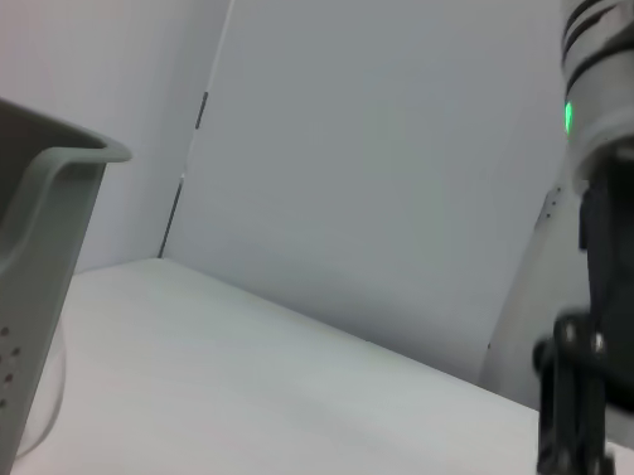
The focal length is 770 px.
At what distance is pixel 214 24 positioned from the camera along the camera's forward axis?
2.728 feet

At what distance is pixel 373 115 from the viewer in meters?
0.824

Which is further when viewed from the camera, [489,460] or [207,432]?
[489,460]

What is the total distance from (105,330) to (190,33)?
13.32 inches

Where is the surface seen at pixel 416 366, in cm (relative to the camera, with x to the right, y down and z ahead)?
(10.2, 13.2, 79.3)

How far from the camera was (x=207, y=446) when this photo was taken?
48.2cm

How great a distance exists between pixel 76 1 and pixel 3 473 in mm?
436

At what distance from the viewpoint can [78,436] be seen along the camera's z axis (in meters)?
0.445

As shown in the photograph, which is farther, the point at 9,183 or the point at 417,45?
the point at 417,45

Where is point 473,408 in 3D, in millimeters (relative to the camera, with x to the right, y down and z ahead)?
(143, 158, 716)

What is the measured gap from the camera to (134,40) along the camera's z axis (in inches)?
27.57

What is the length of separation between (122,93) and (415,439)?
15.85 inches

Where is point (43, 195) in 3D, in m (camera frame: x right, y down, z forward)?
(-0.080, -0.012, 0.222)

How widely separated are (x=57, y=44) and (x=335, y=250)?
0.371m

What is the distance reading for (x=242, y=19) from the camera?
0.849 meters

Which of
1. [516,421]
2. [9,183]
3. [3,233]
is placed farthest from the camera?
[516,421]

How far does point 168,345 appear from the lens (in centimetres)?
62.8

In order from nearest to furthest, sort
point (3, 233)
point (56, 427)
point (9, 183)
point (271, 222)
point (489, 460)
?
point (3, 233) < point (9, 183) < point (56, 427) < point (489, 460) < point (271, 222)

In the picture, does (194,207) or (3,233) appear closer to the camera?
(3,233)

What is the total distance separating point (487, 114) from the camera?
2.616ft

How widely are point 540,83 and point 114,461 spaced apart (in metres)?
0.562

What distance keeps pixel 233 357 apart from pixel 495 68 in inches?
15.59

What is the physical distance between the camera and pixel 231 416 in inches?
21.15
